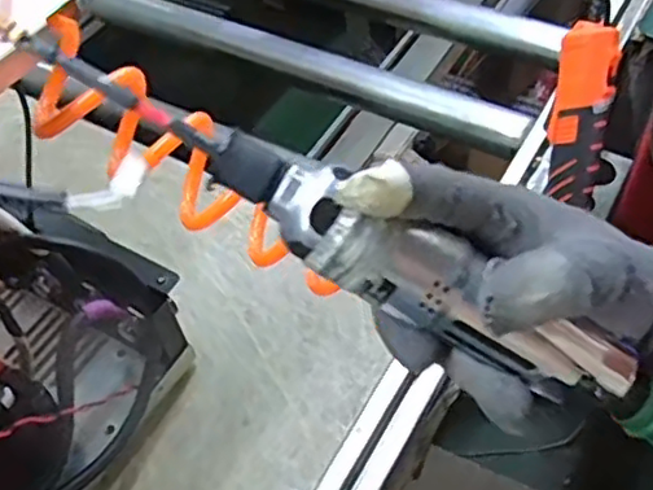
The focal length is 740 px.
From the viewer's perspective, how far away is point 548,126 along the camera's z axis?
64.2 centimetres

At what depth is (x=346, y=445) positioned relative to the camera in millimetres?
549

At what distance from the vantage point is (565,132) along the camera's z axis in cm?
62.0

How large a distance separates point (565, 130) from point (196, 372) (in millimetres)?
366

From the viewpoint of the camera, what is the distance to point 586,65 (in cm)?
59.3

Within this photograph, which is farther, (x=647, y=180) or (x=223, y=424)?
(x=647, y=180)

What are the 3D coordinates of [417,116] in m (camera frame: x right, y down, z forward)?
(0.098, -0.138, 0.784)

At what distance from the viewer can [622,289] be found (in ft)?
0.864

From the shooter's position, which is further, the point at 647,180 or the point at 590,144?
the point at 647,180

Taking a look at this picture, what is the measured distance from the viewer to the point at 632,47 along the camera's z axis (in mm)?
768

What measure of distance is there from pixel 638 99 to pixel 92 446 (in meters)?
0.675

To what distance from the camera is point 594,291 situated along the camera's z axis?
0.835 ft

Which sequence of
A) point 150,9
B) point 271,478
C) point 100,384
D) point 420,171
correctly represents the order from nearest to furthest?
point 420,171, point 271,478, point 100,384, point 150,9

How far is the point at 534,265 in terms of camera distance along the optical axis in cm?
25.1

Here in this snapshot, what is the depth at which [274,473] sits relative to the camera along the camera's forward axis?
0.538 meters

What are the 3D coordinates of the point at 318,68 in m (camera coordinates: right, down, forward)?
(-0.009, -0.198, 0.822)

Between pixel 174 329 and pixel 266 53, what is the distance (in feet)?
1.304

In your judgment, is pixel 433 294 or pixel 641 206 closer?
pixel 433 294

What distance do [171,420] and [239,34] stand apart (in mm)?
476

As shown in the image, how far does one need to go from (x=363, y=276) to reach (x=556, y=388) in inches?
3.51

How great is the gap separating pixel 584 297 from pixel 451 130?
54.0 cm

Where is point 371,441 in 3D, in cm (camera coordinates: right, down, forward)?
(3.4, 14.6, 55.1)

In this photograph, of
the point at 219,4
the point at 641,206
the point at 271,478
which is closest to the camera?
the point at 271,478
